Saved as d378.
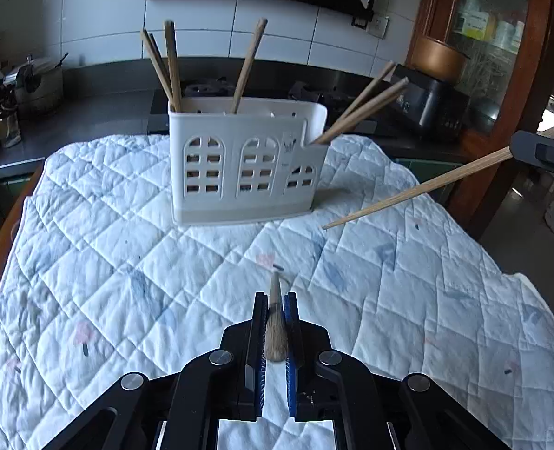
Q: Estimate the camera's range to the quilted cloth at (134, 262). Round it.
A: 11 inches from the camera.
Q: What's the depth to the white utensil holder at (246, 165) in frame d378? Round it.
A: That's 12 inches.
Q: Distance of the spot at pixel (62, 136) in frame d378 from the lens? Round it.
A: Estimated at 21 inches.
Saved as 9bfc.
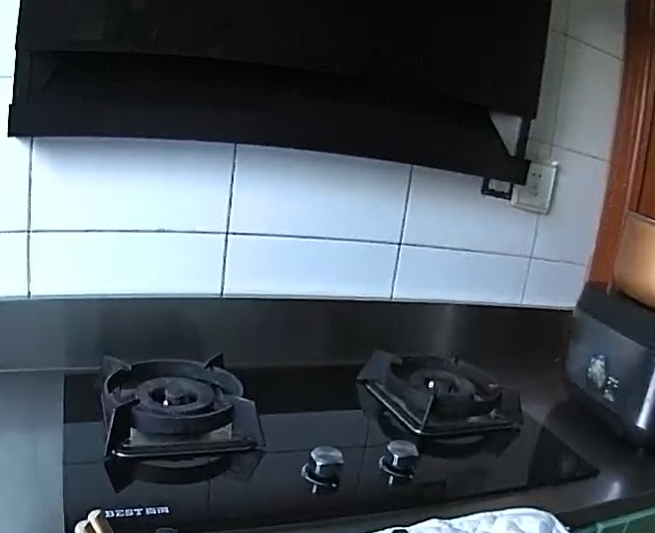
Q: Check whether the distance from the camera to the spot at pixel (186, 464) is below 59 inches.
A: Yes.
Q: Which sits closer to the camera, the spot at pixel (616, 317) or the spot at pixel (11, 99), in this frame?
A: The spot at pixel (11, 99), by the look of it.
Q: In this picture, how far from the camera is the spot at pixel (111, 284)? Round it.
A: Looks like 38 inches.
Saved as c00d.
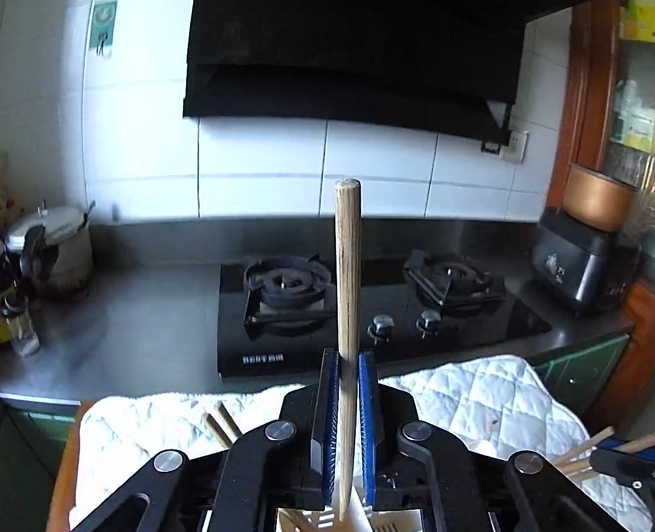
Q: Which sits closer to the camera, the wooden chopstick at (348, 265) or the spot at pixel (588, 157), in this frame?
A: Should be the wooden chopstick at (348, 265).
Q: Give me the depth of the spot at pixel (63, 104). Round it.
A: Approximately 27 inches.
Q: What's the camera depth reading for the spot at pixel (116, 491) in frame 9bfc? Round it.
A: The camera is 25 inches from the spot at pixel (116, 491) in frame 9bfc.
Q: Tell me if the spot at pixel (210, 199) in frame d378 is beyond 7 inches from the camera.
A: Yes.
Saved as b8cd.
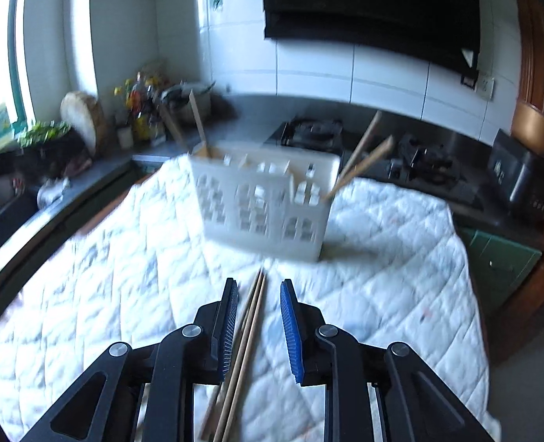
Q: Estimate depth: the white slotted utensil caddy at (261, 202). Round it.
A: It's 12 inches away.
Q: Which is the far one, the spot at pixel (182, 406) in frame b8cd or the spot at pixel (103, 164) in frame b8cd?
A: That would be the spot at pixel (103, 164) in frame b8cd.
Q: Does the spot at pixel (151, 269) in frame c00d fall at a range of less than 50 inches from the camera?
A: Yes.
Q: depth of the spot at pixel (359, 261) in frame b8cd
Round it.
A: The camera is 14 inches from the spot at pixel (359, 261) in frame b8cd.
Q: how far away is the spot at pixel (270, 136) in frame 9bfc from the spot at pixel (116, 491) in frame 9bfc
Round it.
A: Straight line: 23 inches.
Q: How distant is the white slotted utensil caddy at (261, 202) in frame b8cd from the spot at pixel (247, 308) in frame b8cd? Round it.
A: It's about 5 inches.
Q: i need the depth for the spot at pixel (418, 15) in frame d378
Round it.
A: It's roughly 38 inches from the lens.
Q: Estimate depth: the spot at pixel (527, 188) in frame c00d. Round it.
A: The depth is 44 inches.
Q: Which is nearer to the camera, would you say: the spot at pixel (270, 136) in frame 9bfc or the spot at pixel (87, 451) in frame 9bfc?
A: The spot at pixel (87, 451) in frame 9bfc, it seems.
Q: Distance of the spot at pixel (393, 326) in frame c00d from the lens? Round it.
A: The spot at pixel (393, 326) in frame c00d sits about 29 inches away.
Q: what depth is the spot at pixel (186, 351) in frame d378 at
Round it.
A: It's 9 inches away.
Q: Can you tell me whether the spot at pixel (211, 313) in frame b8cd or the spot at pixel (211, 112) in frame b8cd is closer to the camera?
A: That would be the spot at pixel (211, 313) in frame b8cd.
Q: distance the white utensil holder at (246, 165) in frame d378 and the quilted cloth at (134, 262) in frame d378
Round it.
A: About 6 inches.
